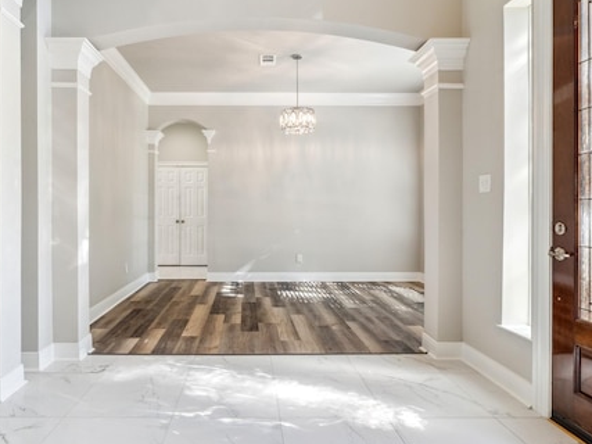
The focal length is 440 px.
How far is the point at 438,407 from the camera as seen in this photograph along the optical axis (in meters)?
2.70

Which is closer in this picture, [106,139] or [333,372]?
[333,372]

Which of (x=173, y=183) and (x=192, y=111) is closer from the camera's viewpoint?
(x=192, y=111)

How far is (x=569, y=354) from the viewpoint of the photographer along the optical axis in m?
2.47

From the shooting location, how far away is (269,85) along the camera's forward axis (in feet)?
21.2

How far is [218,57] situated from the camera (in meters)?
5.15

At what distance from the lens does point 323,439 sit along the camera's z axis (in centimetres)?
225

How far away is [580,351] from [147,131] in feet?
20.1

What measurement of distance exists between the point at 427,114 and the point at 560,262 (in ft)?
5.47

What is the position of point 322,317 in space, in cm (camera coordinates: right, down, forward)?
(27, 102, 485)

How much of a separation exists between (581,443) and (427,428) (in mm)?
706

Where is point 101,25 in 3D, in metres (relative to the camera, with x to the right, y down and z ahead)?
(-1.50, -1.51, 3.23)

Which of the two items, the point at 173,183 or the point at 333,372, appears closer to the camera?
the point at 333,372

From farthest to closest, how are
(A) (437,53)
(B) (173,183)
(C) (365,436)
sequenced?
(B) (173,183)
(A) (437,53)
(C) (365,436)

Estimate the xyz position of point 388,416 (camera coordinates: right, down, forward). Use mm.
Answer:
(500, 1073, 2537)

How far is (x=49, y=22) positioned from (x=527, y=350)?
3964mm

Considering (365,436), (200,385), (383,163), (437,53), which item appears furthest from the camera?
(383,163)

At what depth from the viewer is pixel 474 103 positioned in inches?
132

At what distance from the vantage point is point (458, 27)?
3.54 m

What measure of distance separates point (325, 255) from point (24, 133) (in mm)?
5029

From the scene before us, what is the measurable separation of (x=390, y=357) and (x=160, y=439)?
1.99 metres

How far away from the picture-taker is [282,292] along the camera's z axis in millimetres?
6239

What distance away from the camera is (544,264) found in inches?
103
